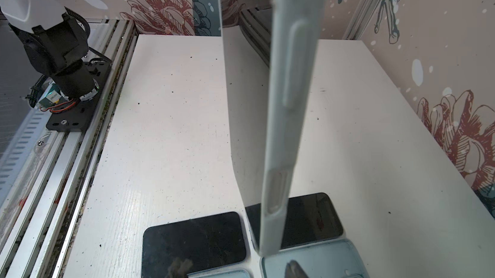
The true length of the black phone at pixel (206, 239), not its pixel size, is 14.6 cm.
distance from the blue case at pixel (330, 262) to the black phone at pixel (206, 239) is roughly 18.7 cm
